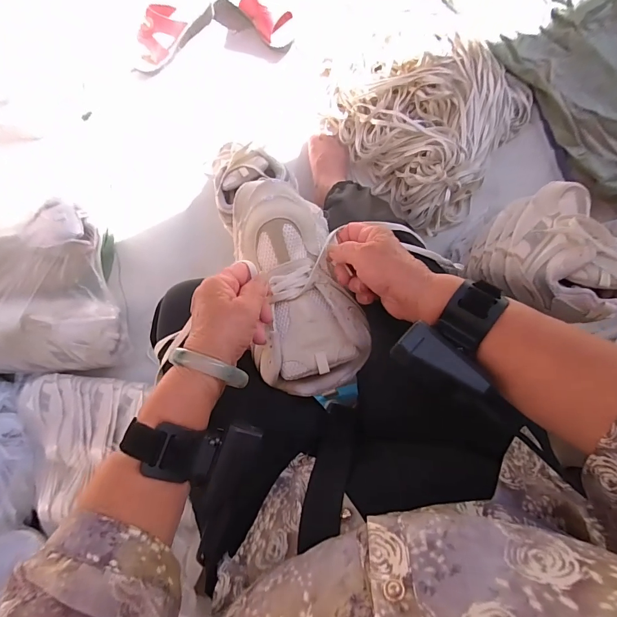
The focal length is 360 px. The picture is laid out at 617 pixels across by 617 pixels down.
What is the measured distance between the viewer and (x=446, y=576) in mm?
185

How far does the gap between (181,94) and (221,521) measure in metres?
0.921

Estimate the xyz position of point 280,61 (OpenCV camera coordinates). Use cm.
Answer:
(-6.5, -57.1, 84.3)

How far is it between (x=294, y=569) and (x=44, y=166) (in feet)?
3.275

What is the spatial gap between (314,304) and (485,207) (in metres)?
0.574

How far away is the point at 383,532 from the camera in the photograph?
0.672ft

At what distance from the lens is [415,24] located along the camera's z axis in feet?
2.516

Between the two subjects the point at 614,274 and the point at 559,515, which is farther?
the point at 614,274

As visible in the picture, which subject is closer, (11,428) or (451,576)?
(451,576)

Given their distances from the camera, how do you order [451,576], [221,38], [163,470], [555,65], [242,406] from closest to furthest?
[451,576]
[163,470]
[242,406]
[555,65]
[221,38]

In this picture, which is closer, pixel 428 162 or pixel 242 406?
pixel 242 406

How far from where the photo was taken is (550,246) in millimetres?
456

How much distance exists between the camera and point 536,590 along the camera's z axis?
16.8 cm

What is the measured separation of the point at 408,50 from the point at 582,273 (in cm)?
59.1

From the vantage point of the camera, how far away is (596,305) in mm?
420

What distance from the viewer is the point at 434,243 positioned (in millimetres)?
759

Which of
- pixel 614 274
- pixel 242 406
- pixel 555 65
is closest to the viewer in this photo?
pixel 242 406

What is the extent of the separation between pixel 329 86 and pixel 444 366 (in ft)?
2.493

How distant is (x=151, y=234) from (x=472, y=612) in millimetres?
880

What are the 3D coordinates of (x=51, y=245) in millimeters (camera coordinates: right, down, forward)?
(-477, -117, 677)

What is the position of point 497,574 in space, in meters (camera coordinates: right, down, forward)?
(0.094, 0.132, 0.181)

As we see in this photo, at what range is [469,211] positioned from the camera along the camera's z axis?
76.3 centimetres

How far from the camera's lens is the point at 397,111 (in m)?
0.730
